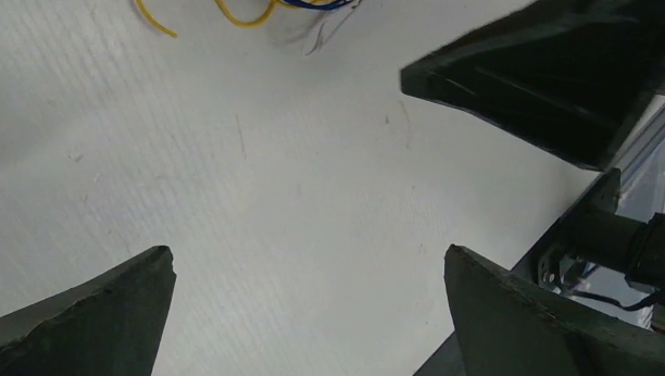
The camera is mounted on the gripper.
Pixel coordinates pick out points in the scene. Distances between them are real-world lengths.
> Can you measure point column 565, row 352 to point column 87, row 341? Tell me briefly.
Approximately 9cm.
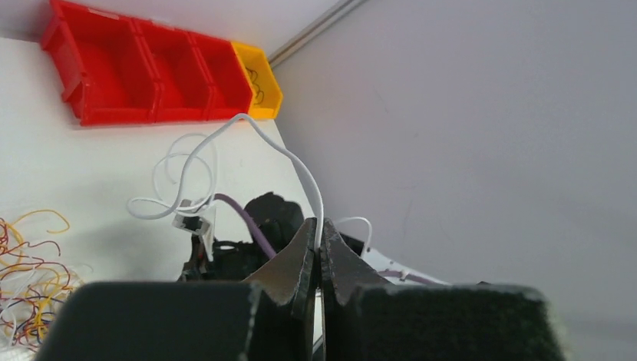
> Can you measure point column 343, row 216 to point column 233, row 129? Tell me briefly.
Approximately 38cm.
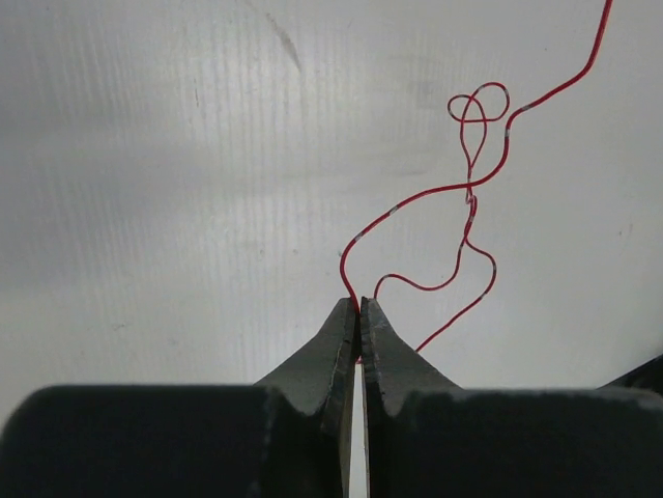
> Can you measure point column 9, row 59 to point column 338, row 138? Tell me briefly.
Approximately 13cm.
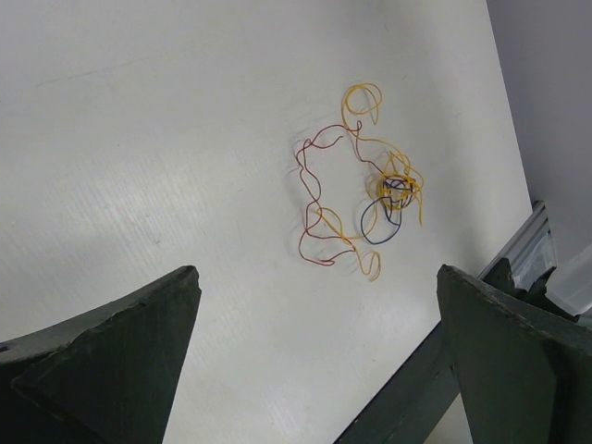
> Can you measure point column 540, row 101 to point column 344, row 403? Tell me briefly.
Approximately 66cm.
